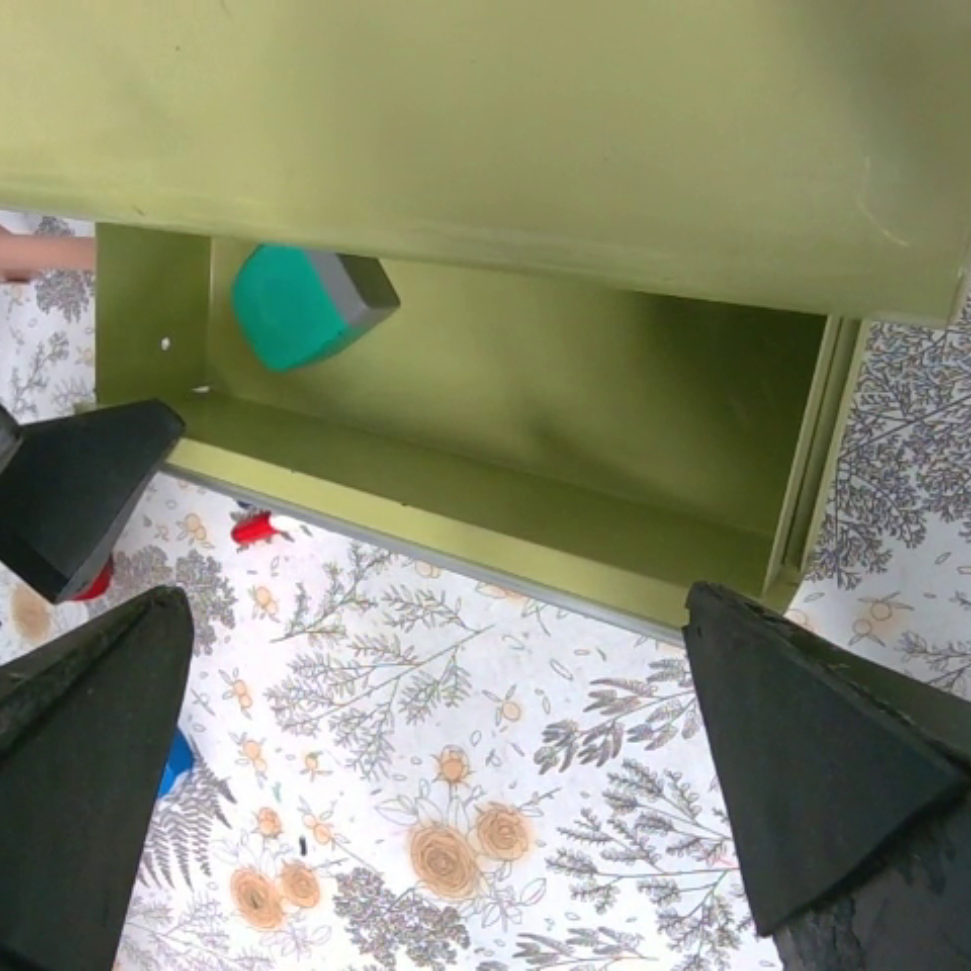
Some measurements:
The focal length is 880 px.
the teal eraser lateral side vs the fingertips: left
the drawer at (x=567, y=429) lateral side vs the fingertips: right
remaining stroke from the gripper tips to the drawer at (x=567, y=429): 11.2 centimeters
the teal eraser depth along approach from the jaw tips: 15.6 centimeters
